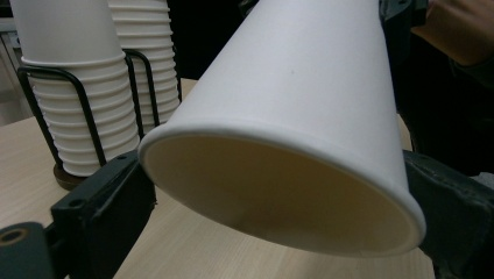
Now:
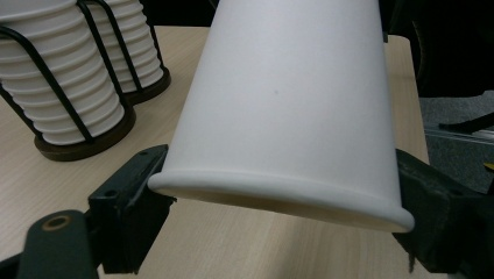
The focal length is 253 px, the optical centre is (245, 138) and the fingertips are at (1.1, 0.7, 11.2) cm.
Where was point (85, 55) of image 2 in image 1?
[122, 99]
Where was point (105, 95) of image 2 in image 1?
[130, 135]
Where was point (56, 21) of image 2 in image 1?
[106, 70]
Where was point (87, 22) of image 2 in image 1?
[129, 72]
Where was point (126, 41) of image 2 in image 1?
[156, 90]
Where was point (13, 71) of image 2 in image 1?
[58, 106]
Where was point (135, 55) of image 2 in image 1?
[161, 103]
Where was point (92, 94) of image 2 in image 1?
[119, 133]
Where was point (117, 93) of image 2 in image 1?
[138, 134]
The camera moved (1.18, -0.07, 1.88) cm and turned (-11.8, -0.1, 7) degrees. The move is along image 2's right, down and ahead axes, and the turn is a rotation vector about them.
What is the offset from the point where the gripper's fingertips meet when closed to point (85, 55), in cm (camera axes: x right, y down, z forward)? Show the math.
Same point in image 1: (122, 99)
Lens distortion: small
With the camera's turn undone = (122, 99) rotated by (11.8, 0.1, -7) degrees = (109, 60)
Disparity in x = 109 - 85 = 24 px
Pixels from centre = 109 - 245 = -136 px
Depth = (focal length * move right - pixels from centre * move ahead) / disparity = (253 * 1.18 - (-136) * 1.88) / 24 = (298.54 - (-255.68)) / 24 = 554.22 / 24 = 23.1 cm
Right of the camera ~ -14.8 cm
Down from the camera ~ -7.8 cm
Offset = (right, down, depth) - fingertips = (-14.8, -7.8, 23.1) - (1.1, 0.7, 11.2) = (-15.9, -8.5, 11.9) cm
Would the fingertips close on that exact spot? no
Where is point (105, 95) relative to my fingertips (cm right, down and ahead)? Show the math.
Same point in image 1: (130, 135)
Lens distortion: small
With the camera's turn undone = (130, 135) rotated by (11.8, 0.1, -7) degrees = (126, 97)
Disparity in x = 126 - 105 = 21 px
Pixels from centre = 126 - 245 = -119 px
Depth = (focal length * move right - pixels from centre * move ahead) / disparity = (253 * 1.18 - (-119) * 1.88) / 21 = (298.54 - (-223.72)) / 21 = 522.26 / 21 = 24.9 cm
Right of the camera = (x - centre x) * depth / focal length = (105 - 245) * 24.9 / 253 = -13.8 cm
Down from the camera = (y - centre y) * depth / focal length = (95 - 138) * 24.9 / 253 = -4.2 cm
Offset = (right, down, depth) - fingertips = (-13.8, -4.2, 24.9) - (1.1, 0.7, 11.2) = (-14.9, -4.9, 13.7) cm
Would the fingertips close on that exact spot? no
